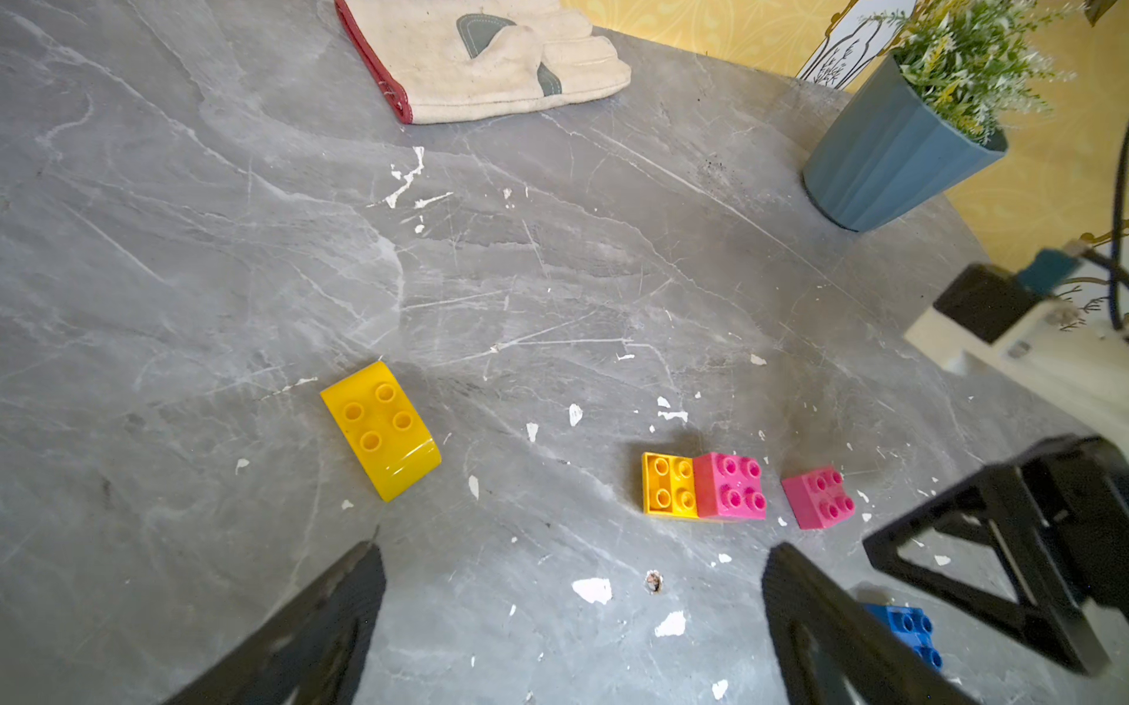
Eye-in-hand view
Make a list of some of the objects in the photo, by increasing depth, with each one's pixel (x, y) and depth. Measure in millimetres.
- yellow toy block: [393, 446], 190 mm
- pink toy block: [727, 487], 217 mm
- yellow toy block: [668, 481], 229 mm
- pink toy block: [818, 499], 254 mm
- white fabric work glove: [433, 61], 326 mm
- green artificial plant: [972, 62], 335 mm
- blue-gray plant pot: [888, 153], 370 mm

